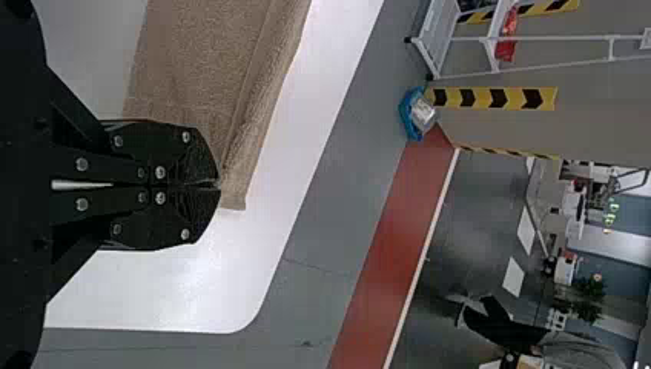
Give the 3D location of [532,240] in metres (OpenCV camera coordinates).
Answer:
(4.402, 1.255, 7.232)

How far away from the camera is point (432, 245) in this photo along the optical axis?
298.6cm

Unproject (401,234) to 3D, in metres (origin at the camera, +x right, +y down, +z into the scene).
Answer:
(0.530, 0.383, 2.491)

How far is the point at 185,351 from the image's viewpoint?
4.278 feet

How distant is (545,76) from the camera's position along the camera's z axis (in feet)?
6.257

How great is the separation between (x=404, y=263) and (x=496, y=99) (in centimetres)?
136.2

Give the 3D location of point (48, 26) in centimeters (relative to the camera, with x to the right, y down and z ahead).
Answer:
(-20.3, -11.3, 23.9)

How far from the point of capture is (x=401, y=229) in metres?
2.477

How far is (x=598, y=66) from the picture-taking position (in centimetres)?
176.4

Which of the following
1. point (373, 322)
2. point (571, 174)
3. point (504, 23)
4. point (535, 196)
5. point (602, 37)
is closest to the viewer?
point (602, 37)

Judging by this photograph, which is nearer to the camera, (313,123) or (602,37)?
(313,123)

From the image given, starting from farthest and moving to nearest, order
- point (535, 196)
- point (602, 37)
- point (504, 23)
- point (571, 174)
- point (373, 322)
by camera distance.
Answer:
point (571, 174), point (535, 196), point (373, 322), point (504, 23), point (602, 37)

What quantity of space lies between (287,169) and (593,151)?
97.83 inches

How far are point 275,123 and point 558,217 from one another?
333.89 inches

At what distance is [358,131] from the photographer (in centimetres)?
186.6

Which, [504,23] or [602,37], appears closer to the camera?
[602,37]

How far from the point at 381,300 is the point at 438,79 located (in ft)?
5.366

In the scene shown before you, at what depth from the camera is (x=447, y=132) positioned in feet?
8.835

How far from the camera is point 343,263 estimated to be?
1982mm

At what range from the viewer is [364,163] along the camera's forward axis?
1.965 meters

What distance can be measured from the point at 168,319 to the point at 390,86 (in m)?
1.914

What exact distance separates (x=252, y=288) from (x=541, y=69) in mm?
2154

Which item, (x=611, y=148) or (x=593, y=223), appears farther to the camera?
(x=593, y=223)
